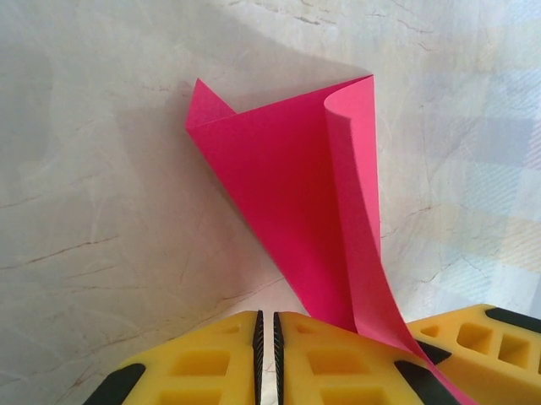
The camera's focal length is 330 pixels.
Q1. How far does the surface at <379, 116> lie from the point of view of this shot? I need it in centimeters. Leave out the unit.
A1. 13.0

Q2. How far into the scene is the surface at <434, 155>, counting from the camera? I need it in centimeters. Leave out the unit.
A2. 17.0

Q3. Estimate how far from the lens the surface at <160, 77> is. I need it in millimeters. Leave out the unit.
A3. 72

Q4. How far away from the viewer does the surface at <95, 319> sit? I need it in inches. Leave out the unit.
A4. 2.9

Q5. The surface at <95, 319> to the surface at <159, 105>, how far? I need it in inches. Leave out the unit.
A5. 2.0

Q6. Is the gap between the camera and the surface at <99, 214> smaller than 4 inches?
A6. yes

